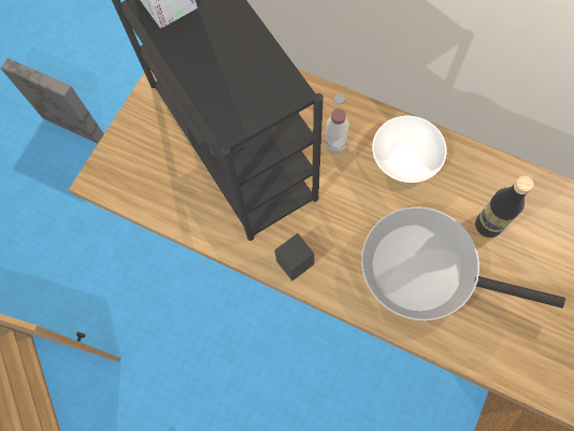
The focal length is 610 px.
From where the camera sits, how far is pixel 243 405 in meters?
2.10

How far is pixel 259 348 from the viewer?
2163mm

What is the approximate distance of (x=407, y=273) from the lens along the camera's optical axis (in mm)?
1275

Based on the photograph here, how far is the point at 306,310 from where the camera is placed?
2203mm

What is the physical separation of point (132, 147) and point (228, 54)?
1.684ft

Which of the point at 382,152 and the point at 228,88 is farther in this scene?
the point at 382,152

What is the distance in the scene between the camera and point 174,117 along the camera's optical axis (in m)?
1.41

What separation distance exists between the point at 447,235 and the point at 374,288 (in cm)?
20.1

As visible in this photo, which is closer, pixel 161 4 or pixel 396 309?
pixel 161 4

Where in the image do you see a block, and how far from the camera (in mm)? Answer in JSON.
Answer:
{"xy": [295, 257], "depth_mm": 1209}

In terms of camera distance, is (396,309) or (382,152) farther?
(382,152)

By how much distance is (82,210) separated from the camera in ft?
7.75

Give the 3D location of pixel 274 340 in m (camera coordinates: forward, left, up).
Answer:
(2.171, 0.043, -0.444)

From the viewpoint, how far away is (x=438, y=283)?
1.27 meters

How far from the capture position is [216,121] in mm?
927

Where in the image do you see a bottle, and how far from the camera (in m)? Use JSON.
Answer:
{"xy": [336, 131], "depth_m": 1.282}

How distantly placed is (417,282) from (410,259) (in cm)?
5.0

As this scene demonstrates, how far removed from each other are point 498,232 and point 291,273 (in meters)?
0.44

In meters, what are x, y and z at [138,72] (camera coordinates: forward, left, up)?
(2.559, 0.620, 0.596)
